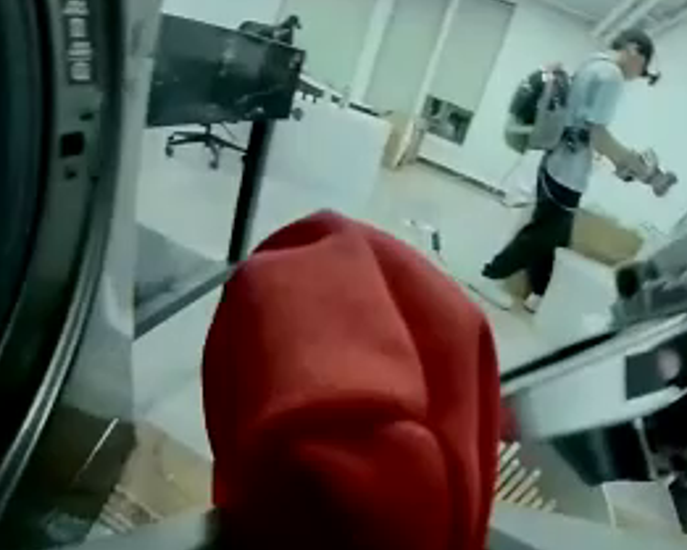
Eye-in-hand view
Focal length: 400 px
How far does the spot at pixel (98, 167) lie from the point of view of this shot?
265 mm.

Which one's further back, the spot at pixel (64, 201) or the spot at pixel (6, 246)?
The spot at pixel (64, 201).

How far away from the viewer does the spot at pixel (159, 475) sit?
502 mm.

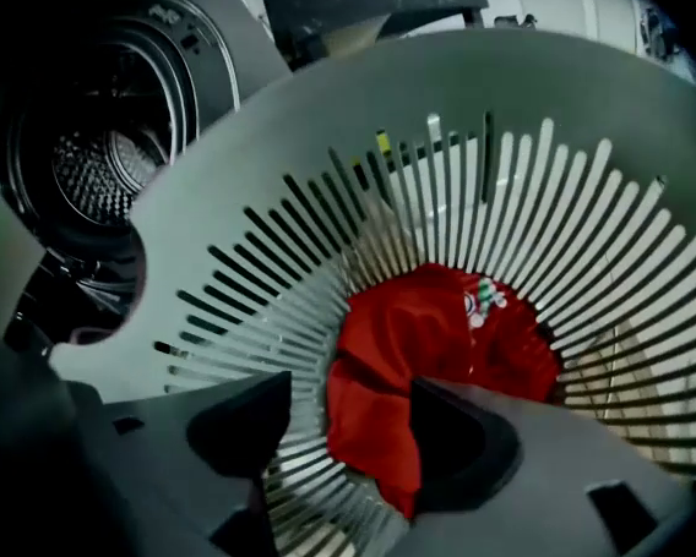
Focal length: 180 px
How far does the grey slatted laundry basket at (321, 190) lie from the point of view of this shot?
149 mm.

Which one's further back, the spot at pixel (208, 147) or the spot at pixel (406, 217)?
The spot at pixel (406, 217).

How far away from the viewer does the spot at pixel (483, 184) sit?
127 mm.

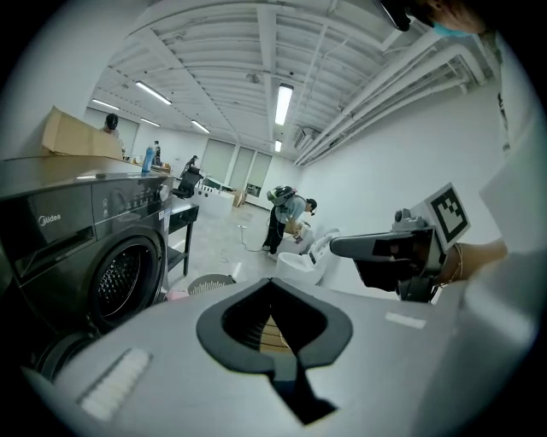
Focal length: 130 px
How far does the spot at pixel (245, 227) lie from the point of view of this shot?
3347 mm.

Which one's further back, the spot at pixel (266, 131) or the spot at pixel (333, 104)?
The spot at pixel (266, 131).

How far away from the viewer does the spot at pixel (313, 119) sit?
2290 mm.

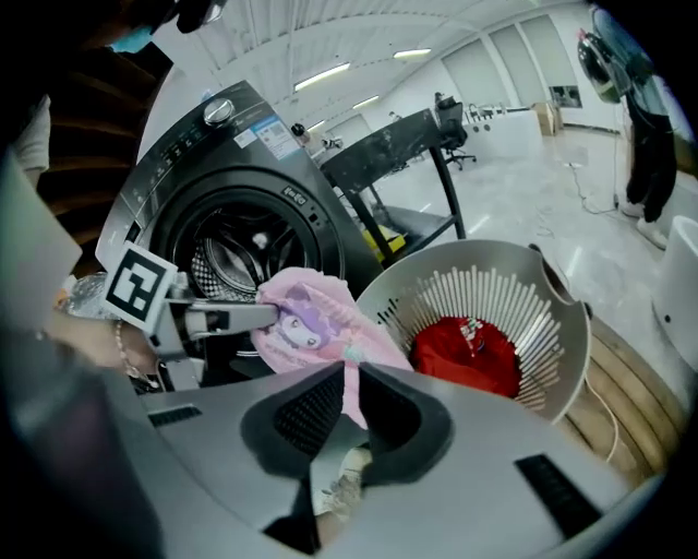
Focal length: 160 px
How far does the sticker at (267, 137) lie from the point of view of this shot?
261 mm.

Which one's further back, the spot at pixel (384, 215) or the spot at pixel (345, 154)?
The spot at pixel (384, 215).

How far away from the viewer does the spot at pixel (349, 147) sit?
454 mm.

